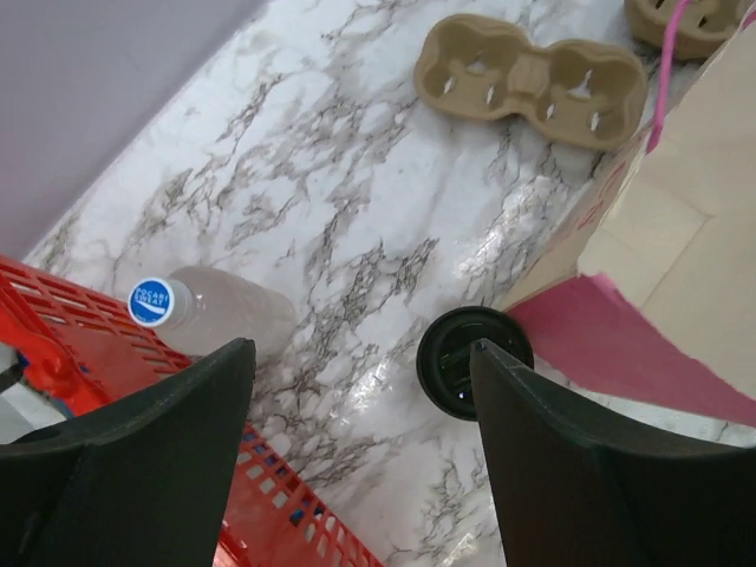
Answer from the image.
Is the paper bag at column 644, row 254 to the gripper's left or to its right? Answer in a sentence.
Compared with the jaws, the paper bag at column 644, row 254 is off to the right.
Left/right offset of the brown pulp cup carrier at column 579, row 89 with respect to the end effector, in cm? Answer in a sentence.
The lateral offset of the brown pulp cup carrier at column 579, row 89 from the gripper fingertips is 21.0 cm to the right.
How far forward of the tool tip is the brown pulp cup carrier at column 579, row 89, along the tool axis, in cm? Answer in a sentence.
In the pointing direction, the distance still to close between the jaws and the brown pulp cup carrier at column 579, row 89 is 37.8 cm.
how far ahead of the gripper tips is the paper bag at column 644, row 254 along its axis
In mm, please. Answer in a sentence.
The paper bag at column 644, row 254 lies ahead of the gripper tips, along the gripper axis, by 223 mm.
